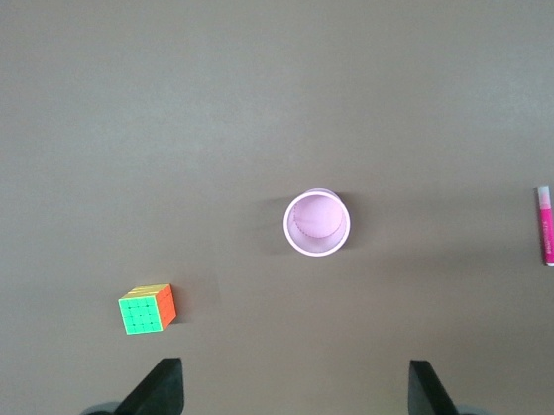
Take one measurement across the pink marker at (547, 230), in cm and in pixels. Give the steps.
Physical size ≈ 13.0 cm
Edges: (544, 186), (551, 266)
Size in the image = √((551 - 544)² + (266 - 186)²) = 80 px
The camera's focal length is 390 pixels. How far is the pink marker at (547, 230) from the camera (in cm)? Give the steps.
Distance from the camera = focal length × physical size / size in the image = 390 × 13.0 / 80 = 63.4 cm
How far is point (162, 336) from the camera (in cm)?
67.2
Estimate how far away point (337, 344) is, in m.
0.67
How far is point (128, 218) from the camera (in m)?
0.63
